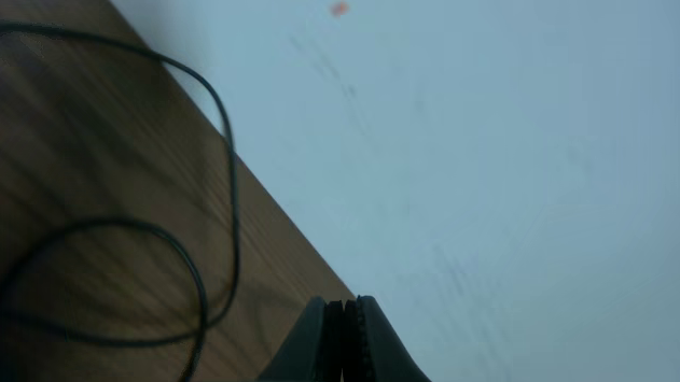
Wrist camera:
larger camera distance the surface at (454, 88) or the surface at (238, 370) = The surface at (238, 370)
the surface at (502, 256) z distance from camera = 13.6 in
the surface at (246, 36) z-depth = 10.8 in
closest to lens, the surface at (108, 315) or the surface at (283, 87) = The surface at (108, 315)
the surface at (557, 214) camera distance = 11.8 in
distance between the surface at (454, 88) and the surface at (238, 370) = 11.6 in
